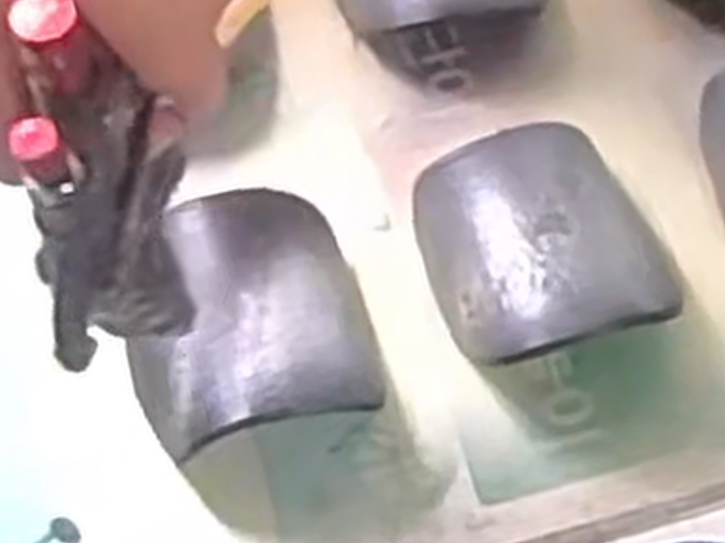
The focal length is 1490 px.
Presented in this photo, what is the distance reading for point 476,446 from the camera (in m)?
0.535

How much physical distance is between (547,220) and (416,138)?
8.0 cm

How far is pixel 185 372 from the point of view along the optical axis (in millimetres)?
508

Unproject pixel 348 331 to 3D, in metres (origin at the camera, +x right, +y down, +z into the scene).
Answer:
(-0.005, 0.021, 0.522)

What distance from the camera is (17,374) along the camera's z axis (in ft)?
1.790

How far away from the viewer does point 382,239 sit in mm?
567

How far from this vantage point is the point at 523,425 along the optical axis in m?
0.538

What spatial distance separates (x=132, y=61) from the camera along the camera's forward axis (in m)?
0.352

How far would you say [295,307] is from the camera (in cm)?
52.1

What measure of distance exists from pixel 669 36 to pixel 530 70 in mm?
63

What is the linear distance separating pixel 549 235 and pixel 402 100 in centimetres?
10.1

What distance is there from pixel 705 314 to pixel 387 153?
0.136 metres

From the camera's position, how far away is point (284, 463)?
53.4cm

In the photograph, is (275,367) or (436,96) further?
(436,96)

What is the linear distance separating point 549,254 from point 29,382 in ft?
0.632

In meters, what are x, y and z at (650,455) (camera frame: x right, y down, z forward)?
(0.103, 0.066, 0.533)

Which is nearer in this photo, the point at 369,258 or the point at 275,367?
the point at 275,367

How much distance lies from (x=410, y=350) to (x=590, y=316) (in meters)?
0.074

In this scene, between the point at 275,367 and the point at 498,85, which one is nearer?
the point at 275,367

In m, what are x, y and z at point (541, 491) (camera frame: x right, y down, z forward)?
(0.063, 0.077, 0.527)

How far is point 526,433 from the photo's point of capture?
537mm
